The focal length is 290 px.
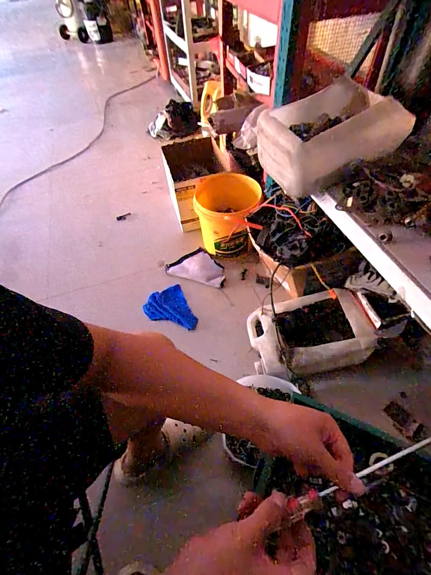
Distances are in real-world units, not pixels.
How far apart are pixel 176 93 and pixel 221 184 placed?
160.0 cm

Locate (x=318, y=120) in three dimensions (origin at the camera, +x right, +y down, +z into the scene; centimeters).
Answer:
(28.4, -46.3, 80.1)

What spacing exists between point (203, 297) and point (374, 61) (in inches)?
35.80

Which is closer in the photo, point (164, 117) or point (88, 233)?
point (88, 233)

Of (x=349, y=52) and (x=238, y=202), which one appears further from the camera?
(x=238, y=202)

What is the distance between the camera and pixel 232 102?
1.273 m

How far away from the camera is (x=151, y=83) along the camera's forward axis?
2371mm

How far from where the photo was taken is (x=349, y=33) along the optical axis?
781 mm

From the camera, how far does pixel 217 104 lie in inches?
52.47

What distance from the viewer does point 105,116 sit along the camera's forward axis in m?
2.004

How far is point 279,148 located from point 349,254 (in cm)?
34.0

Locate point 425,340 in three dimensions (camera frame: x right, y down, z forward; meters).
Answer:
(0.549, 0.139, 0.755)

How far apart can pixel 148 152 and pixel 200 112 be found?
38.7 cm

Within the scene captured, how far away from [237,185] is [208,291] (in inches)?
16.54

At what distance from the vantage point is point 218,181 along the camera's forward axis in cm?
111.7

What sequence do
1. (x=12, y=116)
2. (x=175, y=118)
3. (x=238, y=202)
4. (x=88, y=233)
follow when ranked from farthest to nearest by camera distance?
(x=12, y=116), (x=175, y=118), (x=88, y=233), (x=238, y=202)

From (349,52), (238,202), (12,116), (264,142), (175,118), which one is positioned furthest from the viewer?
(12,116)

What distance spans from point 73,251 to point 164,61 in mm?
1764

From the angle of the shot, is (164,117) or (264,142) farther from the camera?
(164,117)

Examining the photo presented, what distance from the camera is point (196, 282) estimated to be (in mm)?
1142

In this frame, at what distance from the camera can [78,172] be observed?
174.0cm

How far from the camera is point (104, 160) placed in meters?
1.879

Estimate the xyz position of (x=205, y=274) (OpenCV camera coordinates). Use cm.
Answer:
(-3.8, -5.2, 114.9)
